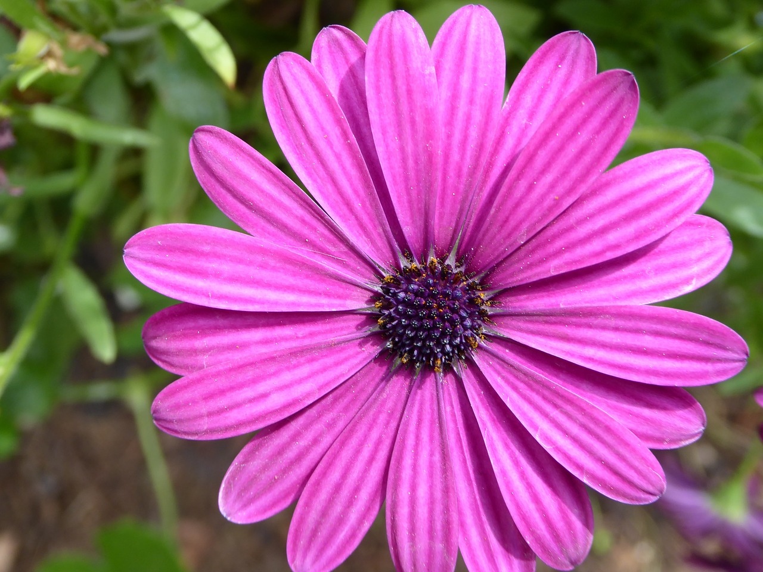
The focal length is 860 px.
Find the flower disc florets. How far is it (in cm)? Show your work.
Location: (431, 313)
Opposite edges: (382, 281), (477, 342)
Size in the image = √((477 - 382)² + (342 - 281)²) = 113 px
Actual size ≈ 1.3 cm
Depth = focal length × actual size / size in the image = 860 × 1.3 / 113 = 9.9 cm
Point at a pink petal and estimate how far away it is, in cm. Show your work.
Location: (633, 342)
Opposite edges: (496, 324), (746, 356)
Size in the image = √((746 - 496)² + (356 - 324)²) = 252 px
Actual size ≈ 2.6 cm
Depth = focal length × actual size / size in the image = 860 × 2.6 / 252 = 8.9 cm
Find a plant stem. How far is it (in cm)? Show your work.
Location: (153, 453)
Opposite edges: (133, 376), (174, 541)
Size in the image = √((174 - 133)² + (541 - 376)²) = 170 px
Actual size ≈ 3.3 cm
Depth = focal length × actual size / size in the image = 860 × 3.3 / 170 = 16.7 cm
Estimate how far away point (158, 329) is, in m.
0.089
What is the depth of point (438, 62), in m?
0.089
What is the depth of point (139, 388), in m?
0.158
